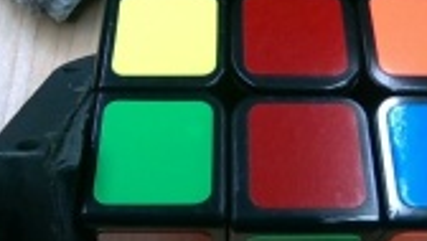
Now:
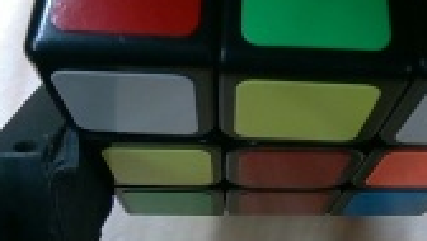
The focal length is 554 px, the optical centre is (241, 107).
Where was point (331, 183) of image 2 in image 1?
on the gripper
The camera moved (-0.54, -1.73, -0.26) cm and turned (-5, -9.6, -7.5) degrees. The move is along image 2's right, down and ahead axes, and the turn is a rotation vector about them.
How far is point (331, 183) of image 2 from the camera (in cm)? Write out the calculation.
Match in image 1: it moves with the camera, so can't triangulate
Depth ≈ 9.1 cm
